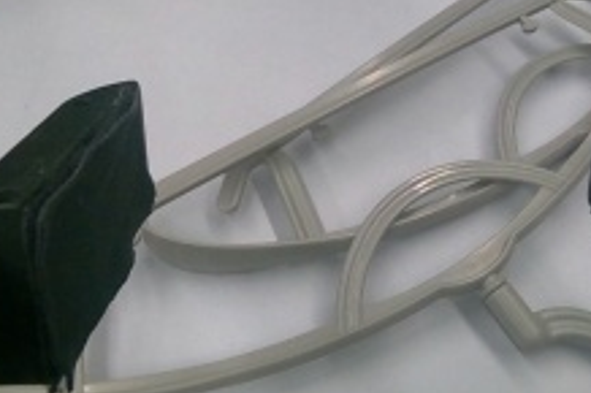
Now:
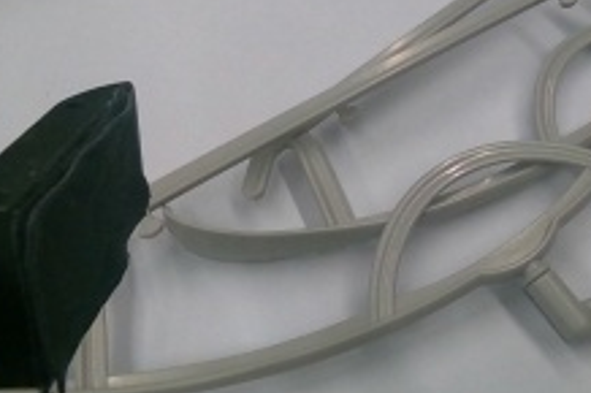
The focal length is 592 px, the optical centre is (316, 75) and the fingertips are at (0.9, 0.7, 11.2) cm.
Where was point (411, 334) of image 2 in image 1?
[376, 343]
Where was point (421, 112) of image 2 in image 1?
[390, 130]
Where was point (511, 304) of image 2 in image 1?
[470, 315]
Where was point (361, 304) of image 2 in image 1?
[329, 315]
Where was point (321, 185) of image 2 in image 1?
[293, 200]
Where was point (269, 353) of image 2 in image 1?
[242, 361]
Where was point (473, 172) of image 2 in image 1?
[437, 189]
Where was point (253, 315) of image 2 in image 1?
[224, 326]
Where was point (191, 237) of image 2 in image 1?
[166, 249]
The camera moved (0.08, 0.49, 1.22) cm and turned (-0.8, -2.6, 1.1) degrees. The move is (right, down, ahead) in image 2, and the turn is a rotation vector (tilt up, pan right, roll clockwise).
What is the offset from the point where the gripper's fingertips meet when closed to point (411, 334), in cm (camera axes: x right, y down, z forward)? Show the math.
Match in image 1: (376, 343)
Lens distortion: small
Without the rotation = (376, 343) rotated by (0.8, 2.6, -1.1) degrees = (408, 333)
Parallax in x = 408 - 411 = -3 px, too small to triangulate
Depth by eye ≈ 22.0 cm
Right of the camera = (x - centre x) · depth / focal length = (411 - 316) · 22.0 / 592 = 3.5 cm
Down from the camera = (y - centre y) · depth / focal length = (334 - 75) · 22.0 / 592 = 9.6 cm
From the fingertips = (right, down, depth) - fingertips = (3.5, 9.6, 22.0) - (0.9, 0.7, 11.2) = (2.6, 8.9, 10.8) cm
Between the fingers? no
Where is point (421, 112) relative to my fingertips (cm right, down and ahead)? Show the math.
Match in image 1: (390, 130)
Lens distortion: small
Without the rotation = (390, 130) rotated by (0.8, 2.6, -1.1) degrees = (418, 120)
Parallax in y = 120 - 112 = 8 px, too small to triangulate
Depth by eye ≈ 29.3 cm
Right of the camera = (x - centre x) · depth / focal length = (421 - 316) · 29.3 / 592 = 5.2 cm
Down from the camera = (y - centre y) · depth / focal length = (112 - 75) · 29.3 / 592 = 1.8 cm
From the fingertips = (right, down, depth) - fingertips = (5.2, 1.8, 29.3) - (0.9, 0.7, 11.2) = (4.3, 1.1, 18.1) cm
Between the fingers? no
